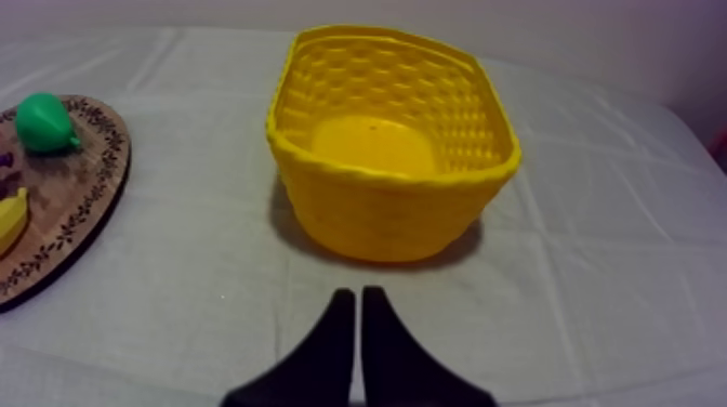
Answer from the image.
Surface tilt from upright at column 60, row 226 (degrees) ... 81
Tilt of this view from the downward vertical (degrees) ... 44
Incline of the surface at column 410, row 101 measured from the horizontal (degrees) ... 75
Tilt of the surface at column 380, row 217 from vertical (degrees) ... 8
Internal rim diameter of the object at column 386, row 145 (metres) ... 0.213
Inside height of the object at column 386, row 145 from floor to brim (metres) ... 0.100
